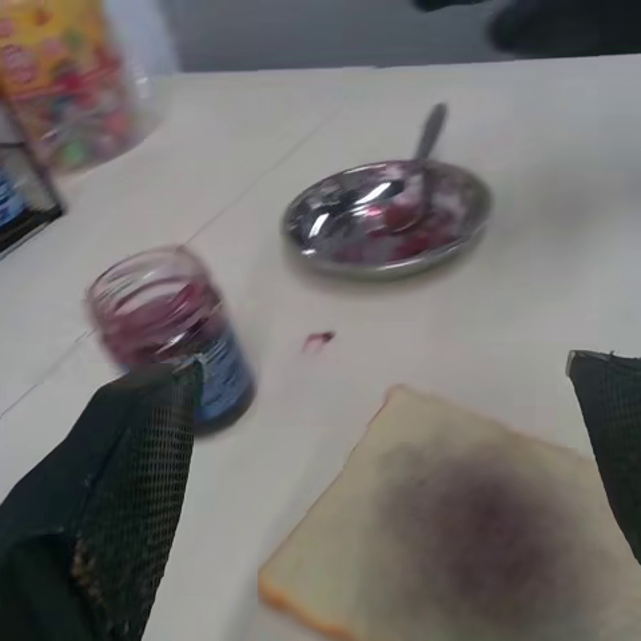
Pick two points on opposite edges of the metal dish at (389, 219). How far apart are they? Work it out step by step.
Real size ≈ 13.3 cm
Opposite edges: (283, 219), (485, 219)
Apparent size = 485 - 283 = 202 px
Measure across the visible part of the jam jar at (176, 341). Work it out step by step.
Real size ≈ 4.9 cm
Opposite edges: (120, 365), (229, 320)
Apparent size = √((229 - 120)² + (365 - 320)²) = 118 px
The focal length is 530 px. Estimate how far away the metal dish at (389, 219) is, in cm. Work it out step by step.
Distance from the camera = focal length × real size / apparent size = 530 × 13.3 / 202 = 34.9 cm
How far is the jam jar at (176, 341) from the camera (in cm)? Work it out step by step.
Distance from the camera = focal length × real size / apparent size = 530 × 4.9 / 118 = 22.0 cm
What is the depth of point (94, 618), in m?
0.061
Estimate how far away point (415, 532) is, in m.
0.190
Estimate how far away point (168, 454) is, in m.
0.081
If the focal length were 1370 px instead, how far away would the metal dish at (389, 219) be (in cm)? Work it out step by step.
Distance from the camera = focal length × real size / apparent size = 1370 × 13.3 / 202 = 90.2 cm
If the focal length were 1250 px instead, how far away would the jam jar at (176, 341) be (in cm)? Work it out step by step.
Distance from the camera = focal length × real size / apparent size = 1250 × 4.9 / 118 = 51.9 cm
